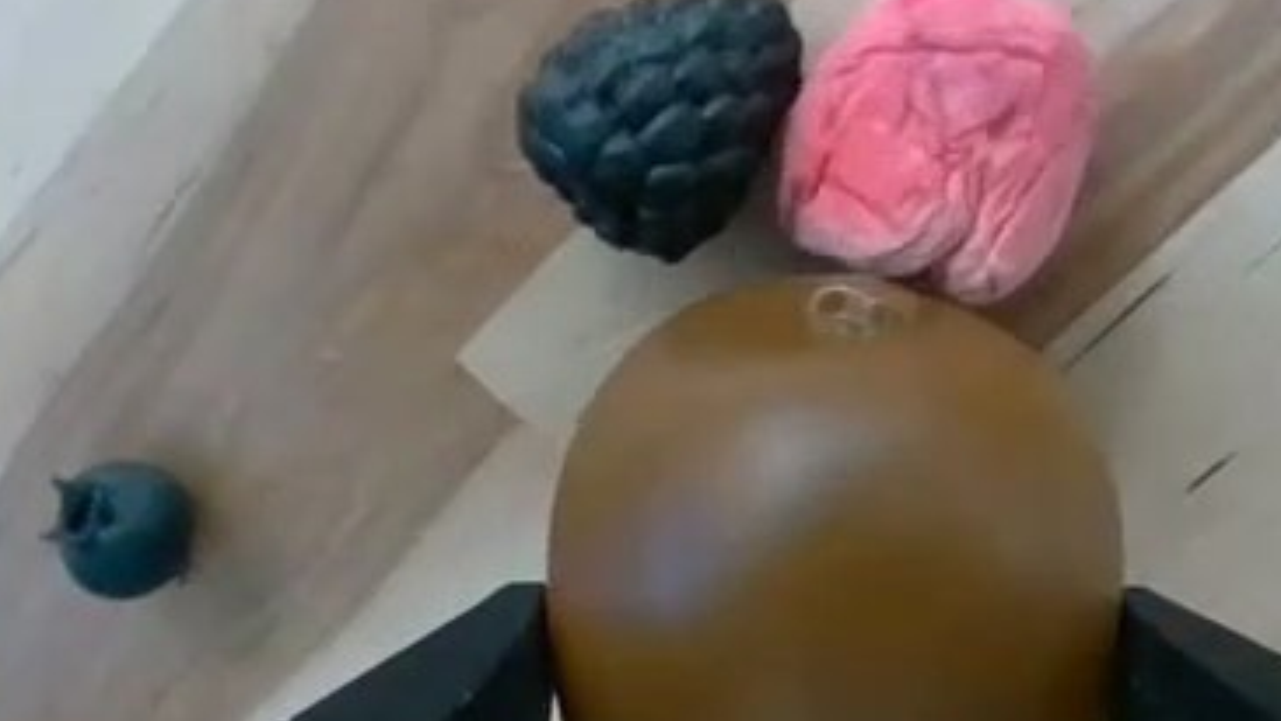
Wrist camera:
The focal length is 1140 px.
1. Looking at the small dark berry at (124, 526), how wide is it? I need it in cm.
1.5 centimetres.
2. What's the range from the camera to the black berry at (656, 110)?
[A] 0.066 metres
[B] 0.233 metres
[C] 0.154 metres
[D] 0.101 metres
[D]
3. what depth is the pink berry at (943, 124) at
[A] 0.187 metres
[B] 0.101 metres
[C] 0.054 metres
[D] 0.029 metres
[B]
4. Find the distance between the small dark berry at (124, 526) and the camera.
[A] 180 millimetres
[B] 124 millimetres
[B]
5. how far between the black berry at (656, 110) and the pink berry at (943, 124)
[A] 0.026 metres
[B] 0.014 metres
[A]
